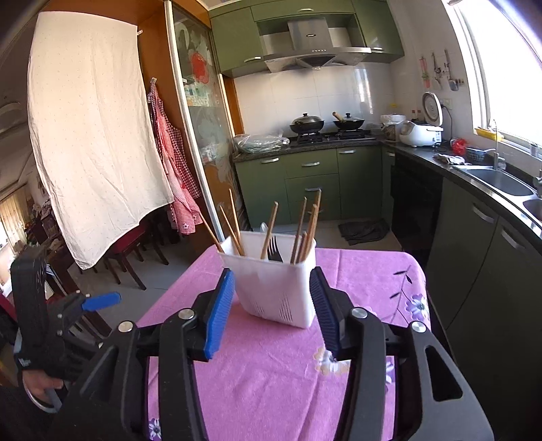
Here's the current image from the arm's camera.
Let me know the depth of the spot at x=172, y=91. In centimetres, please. ~100.6cm
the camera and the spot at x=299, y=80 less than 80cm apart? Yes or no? no
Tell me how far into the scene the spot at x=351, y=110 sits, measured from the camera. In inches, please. ~71.6in
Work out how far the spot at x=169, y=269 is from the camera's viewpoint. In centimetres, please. ~181.8cm
